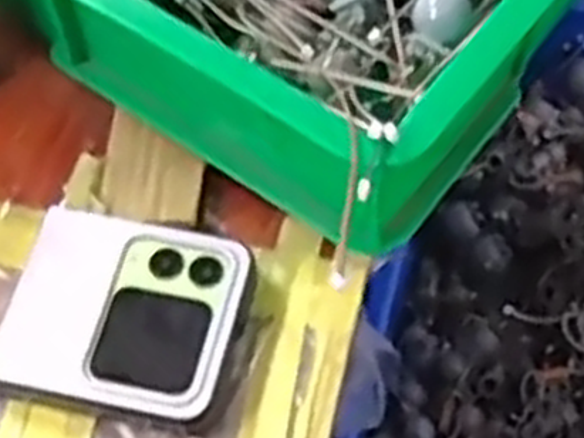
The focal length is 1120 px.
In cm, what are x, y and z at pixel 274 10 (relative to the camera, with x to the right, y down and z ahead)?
(-0.7, -8.8, 47.5)

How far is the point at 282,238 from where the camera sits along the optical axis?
47.4 cm

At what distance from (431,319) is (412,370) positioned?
1.91 inches

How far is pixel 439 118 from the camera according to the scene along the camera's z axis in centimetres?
39.8

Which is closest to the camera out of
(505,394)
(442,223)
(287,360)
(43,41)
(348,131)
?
(348,131)

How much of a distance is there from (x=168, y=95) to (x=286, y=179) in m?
0.07

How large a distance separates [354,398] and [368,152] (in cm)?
43.3

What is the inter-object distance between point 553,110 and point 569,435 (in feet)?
1.06

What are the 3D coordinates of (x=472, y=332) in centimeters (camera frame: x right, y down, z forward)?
(14.8, 9.2, 91.7)

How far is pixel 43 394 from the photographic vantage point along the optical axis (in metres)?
0.42

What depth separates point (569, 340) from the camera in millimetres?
826

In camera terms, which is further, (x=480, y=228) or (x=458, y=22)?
(x=480, y=228)

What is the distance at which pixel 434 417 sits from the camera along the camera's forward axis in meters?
0.90

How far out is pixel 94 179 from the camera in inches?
19.12

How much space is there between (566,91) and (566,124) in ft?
0.20

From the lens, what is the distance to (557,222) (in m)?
0.97

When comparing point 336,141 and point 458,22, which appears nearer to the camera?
point 336,141

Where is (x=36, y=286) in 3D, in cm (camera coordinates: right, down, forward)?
(-10.0, 2.6, 44.3)

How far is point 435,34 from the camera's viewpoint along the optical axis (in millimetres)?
468

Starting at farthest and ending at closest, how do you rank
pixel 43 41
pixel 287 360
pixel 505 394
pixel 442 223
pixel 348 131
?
1. pixel 442 223
2. pixel 505 394
3. pixel 43 41
4. pixel 287 360
5. pixel 348 131

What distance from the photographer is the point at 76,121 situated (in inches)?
20.01

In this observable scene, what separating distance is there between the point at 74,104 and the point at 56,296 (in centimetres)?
11.0
